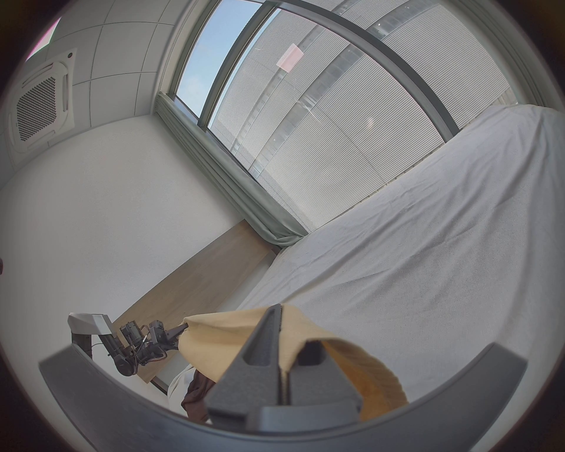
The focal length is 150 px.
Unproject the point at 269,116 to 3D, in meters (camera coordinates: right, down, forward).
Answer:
(-0.103, -0.893, 1.081)

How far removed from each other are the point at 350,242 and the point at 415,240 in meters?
0.294

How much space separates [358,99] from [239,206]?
4.148 feet

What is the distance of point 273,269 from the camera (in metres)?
1.126

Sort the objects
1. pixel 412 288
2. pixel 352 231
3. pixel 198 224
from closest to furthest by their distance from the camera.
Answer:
pixel 412 288, pixel 352 231, pixel 198 224

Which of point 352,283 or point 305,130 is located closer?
point 352,283

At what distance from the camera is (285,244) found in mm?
1336

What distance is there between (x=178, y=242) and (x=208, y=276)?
1.172ft

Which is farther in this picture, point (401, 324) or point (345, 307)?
point (345, 307)

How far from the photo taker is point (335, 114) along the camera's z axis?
865 mm

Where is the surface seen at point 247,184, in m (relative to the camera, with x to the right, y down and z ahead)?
(-0.294, -0.366, 1.280)

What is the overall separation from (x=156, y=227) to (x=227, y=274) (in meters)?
0.667

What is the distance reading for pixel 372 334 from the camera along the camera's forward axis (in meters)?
0.226

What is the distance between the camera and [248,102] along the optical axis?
1.086m

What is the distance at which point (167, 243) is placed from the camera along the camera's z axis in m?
0.972

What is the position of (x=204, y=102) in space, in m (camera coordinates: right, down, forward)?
(-0.814, -1.296, 1.219)

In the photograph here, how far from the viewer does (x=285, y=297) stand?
2.026ft

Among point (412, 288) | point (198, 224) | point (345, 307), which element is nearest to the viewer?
point (412, 288)

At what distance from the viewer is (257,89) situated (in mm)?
993

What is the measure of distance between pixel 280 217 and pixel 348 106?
0.994 m

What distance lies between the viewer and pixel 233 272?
112.5 cm

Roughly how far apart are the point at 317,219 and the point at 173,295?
1.236 meters
